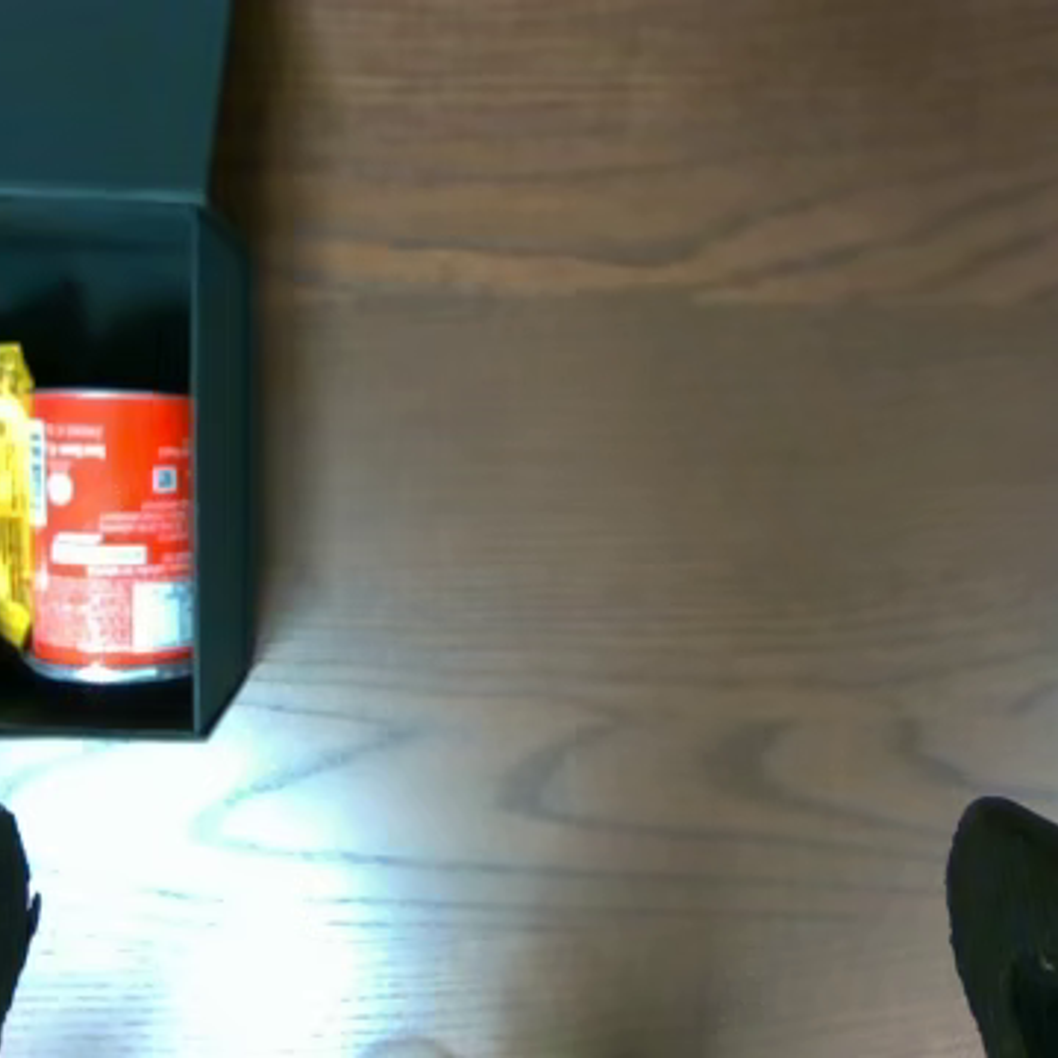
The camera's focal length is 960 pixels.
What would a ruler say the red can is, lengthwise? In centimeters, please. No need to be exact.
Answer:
10 cm
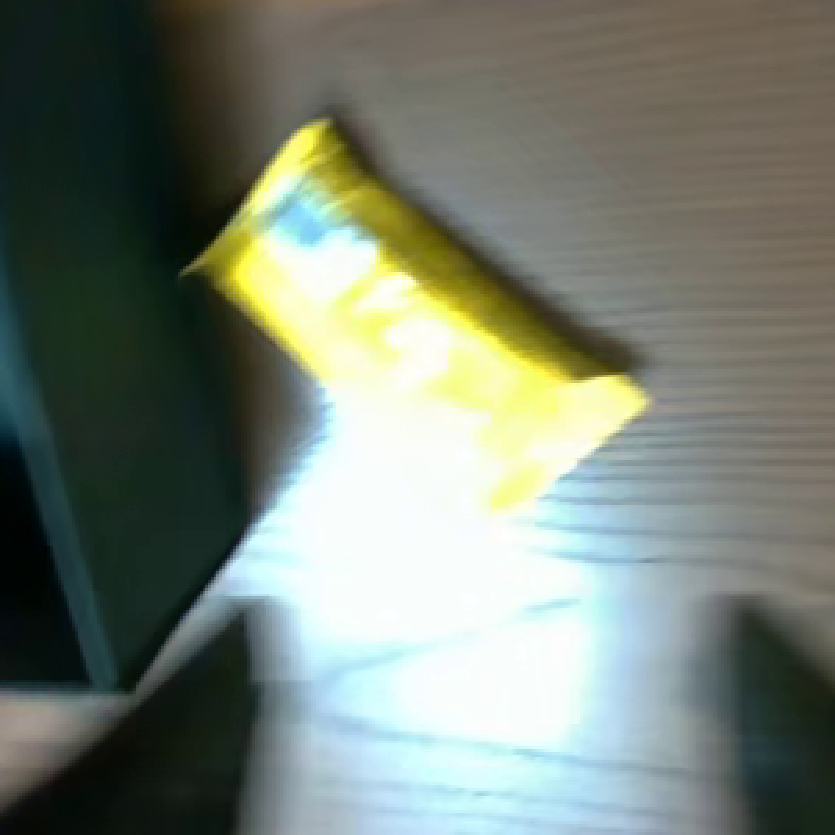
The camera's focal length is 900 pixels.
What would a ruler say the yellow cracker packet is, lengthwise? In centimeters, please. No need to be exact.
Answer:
12 cm
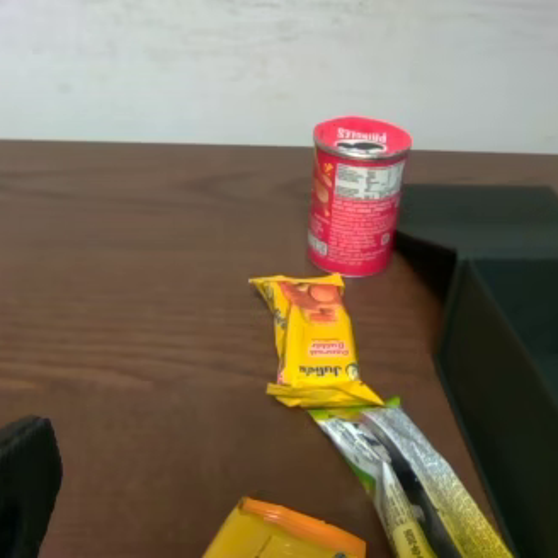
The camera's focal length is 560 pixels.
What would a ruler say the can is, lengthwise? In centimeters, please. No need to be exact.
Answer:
12 cm
